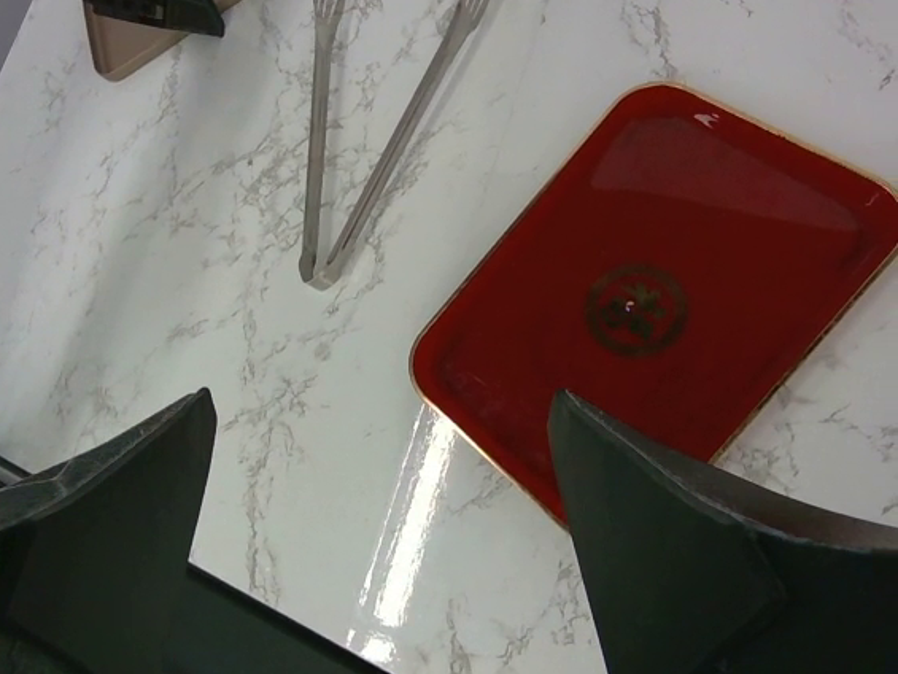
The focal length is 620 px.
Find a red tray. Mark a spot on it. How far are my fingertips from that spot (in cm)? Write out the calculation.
Where the fingertips would meet: at (378, 409), depth ≈ 14.9 cm
Red tray: at (695, 248), depth ≈ 35.3 cm
Forward = object depth - fingertip depth = 35.3 - 14.9 = 20.4 cm
Right of the fingertips ≈ 17.8 cm
Down from the fingertips ≈ -6.3 cm
Distance = √(forward² + right² + down²) = √(20.4² + 17.8² + (-6.3)²) = 27.8 cm
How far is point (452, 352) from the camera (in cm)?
39.3
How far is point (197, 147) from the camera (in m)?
0.529
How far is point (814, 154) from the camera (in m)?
0.325
